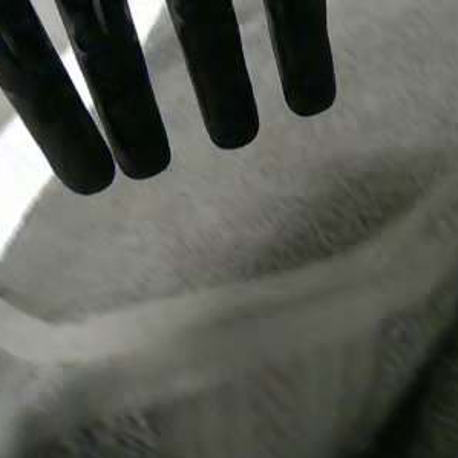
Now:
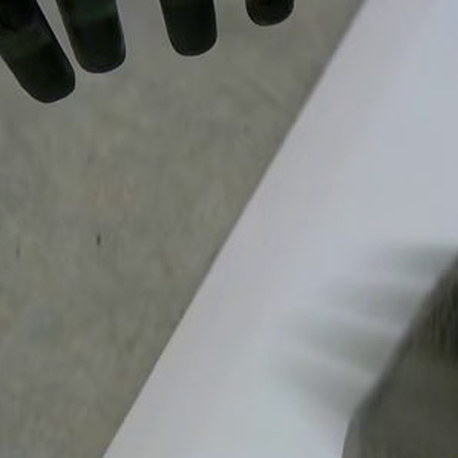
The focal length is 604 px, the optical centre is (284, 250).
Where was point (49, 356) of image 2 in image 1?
out of view
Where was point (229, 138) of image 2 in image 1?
out of view
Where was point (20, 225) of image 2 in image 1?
out of view
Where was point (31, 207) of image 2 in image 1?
out of view
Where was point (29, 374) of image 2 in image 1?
out of view
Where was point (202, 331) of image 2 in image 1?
out of view
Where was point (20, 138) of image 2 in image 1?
out of view
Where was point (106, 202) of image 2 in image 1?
out of view
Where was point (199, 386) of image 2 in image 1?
out of view
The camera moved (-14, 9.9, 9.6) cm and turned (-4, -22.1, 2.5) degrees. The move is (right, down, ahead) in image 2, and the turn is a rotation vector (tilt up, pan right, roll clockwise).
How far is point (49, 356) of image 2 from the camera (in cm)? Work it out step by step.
In image 1: out of view, so can't triangulate
Depth by eye ≈ 51.1 cm
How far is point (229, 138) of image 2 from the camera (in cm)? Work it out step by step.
In image 1: out of view, so can't triangulate
Depth by eye ≈ 56.8 cm
